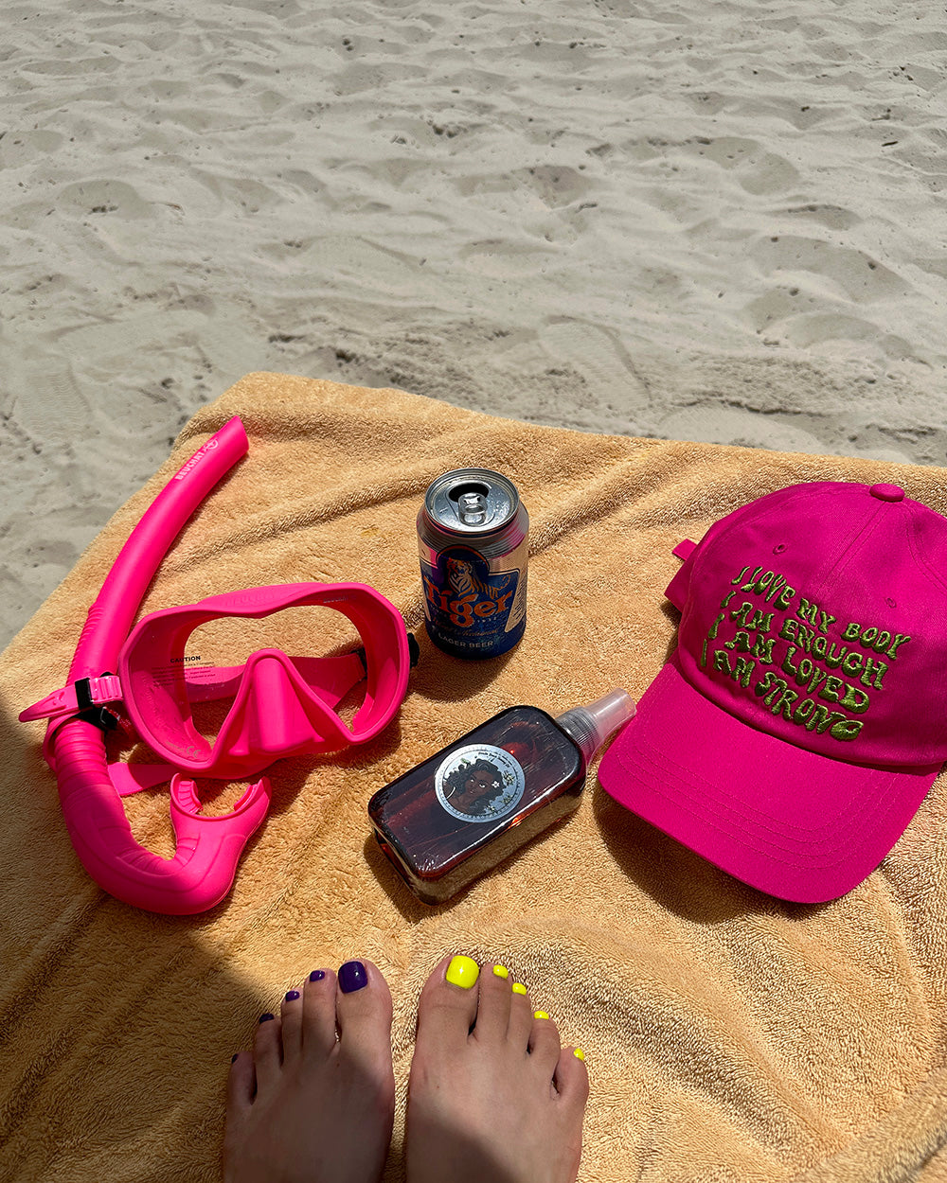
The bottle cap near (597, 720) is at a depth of 0.665 meters.
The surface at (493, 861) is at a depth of 0.629 meters.
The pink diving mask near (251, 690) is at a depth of 0.648 meters.
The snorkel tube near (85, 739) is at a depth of 0.646 meters.
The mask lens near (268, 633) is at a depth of 0.753 meters.
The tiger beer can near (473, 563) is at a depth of 0.645 meters.
